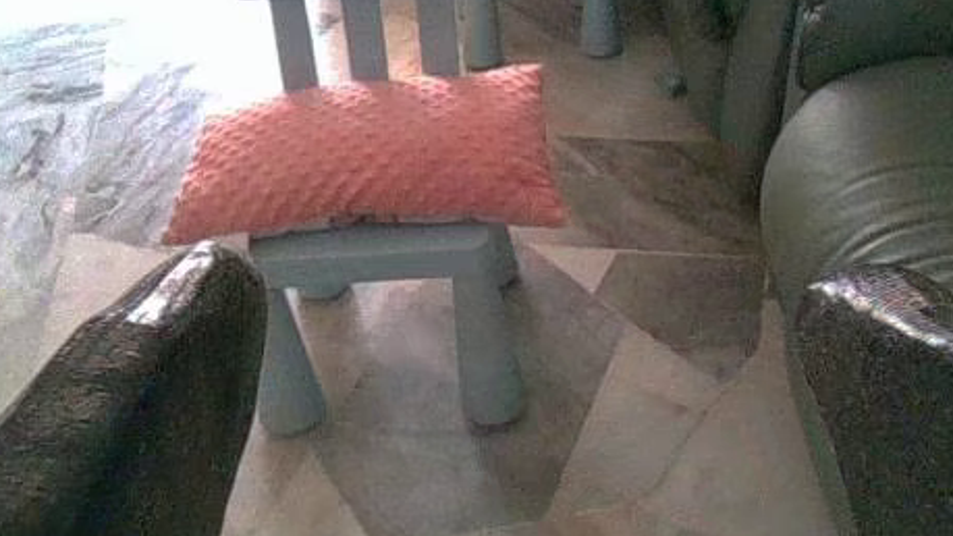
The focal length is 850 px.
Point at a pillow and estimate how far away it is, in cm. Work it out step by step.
Pixel: (426, 146)
Edge pixels: (192, 160), (545, 145)
Size in pixels = √((545 − 192)² + (160 − 145)²) = 353 px
Real size ≈ 39.8 cm
Distance = focal length × real size / size in pixels = 850 × 39.8 / 353 = 95.8 cm
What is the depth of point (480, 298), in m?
0.97
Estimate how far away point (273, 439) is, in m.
1.10
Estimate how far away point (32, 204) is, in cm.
154.9
